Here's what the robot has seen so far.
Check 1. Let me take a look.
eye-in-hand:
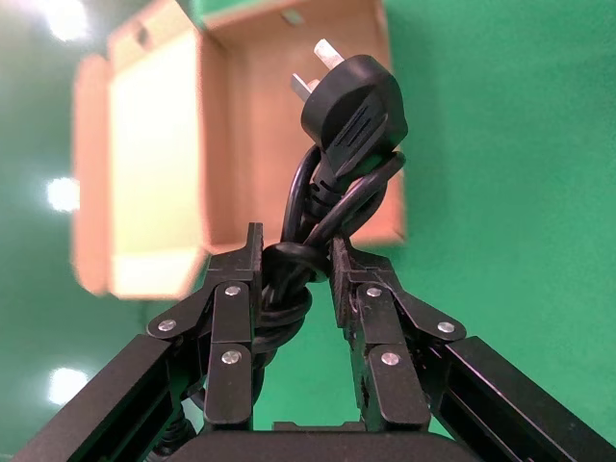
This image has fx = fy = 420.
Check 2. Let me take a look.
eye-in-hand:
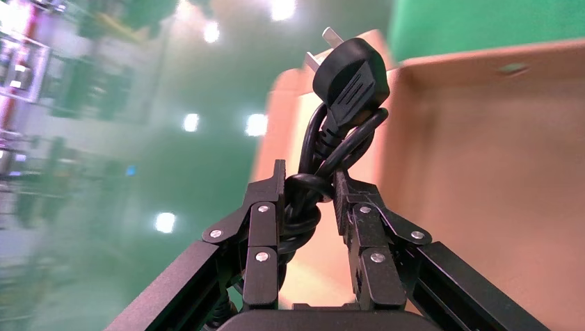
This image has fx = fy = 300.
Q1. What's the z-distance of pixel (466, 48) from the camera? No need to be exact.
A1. 31 centimetres.

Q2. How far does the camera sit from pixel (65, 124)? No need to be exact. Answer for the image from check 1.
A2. 55 centimetres.

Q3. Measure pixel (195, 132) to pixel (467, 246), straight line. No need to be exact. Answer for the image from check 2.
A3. 49 centimetres.

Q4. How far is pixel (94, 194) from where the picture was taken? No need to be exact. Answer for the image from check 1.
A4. 49 centimetres.

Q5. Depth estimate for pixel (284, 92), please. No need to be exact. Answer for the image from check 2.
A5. 44 centimetres.

